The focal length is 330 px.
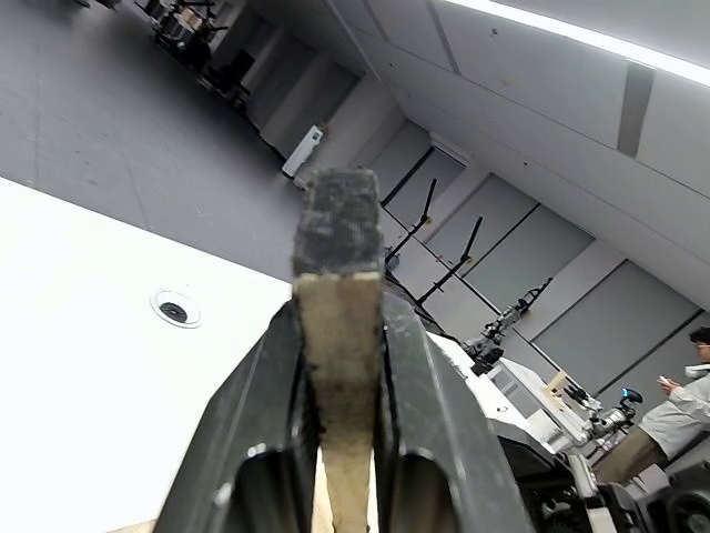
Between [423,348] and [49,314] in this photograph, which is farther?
[49,314]

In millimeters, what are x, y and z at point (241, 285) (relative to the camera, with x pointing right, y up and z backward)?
(-170, -2, -501)

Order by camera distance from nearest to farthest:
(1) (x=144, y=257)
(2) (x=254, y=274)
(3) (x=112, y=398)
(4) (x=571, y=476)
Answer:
1. (4) (x=571, y=476)
2. (3) (x=112, y=398)
3. (1) (x=144, y=257)
4. (2) (x=254, y=274)

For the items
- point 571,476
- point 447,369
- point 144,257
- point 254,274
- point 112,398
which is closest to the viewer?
point 447,369

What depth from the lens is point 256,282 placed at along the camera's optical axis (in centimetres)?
54.4

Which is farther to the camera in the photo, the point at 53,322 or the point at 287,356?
the point at 53,322

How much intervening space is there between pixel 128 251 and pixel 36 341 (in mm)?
164

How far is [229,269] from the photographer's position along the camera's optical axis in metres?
0.512

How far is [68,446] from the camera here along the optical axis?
7.87 inches

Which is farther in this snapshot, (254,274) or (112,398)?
(254,274)

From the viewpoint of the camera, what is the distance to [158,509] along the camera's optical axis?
0.210 m

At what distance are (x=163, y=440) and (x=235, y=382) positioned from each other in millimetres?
237

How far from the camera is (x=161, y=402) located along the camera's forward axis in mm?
267

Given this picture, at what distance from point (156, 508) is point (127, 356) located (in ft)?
0.396

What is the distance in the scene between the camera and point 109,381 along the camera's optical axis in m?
0.249

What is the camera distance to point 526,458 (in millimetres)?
171

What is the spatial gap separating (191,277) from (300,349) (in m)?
0.409

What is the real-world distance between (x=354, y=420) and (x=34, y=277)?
32.6cm

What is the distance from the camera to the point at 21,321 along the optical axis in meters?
0.235

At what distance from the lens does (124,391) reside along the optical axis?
9.92 inches

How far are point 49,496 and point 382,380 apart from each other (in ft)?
0.737

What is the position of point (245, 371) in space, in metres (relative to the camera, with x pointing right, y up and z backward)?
(-0.021, -0.017, -0.065)

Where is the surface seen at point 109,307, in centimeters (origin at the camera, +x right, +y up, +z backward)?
(-21.9, -2.0, -30.0)
